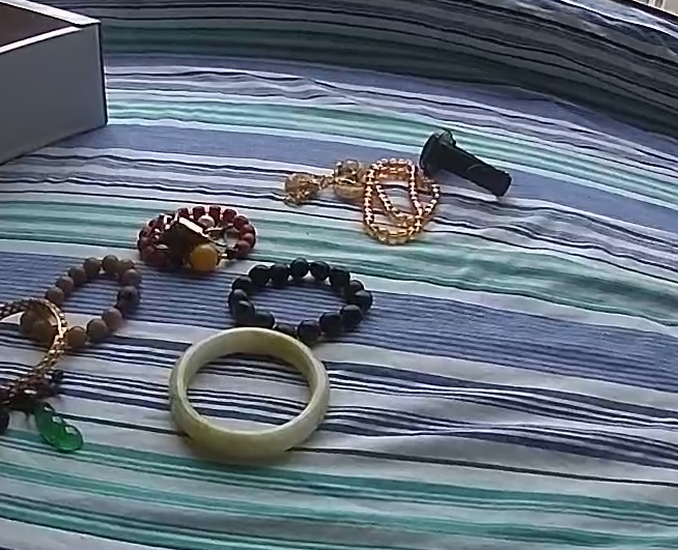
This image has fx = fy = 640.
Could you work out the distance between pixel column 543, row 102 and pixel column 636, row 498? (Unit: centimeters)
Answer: 52.8
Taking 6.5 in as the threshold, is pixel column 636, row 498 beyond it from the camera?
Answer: Yep
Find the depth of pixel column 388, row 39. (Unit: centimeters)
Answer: 70.0
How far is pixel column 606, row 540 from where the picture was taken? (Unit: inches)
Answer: 10.0
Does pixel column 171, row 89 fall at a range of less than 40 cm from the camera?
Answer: Nope
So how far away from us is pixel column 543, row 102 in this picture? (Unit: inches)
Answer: 27.3
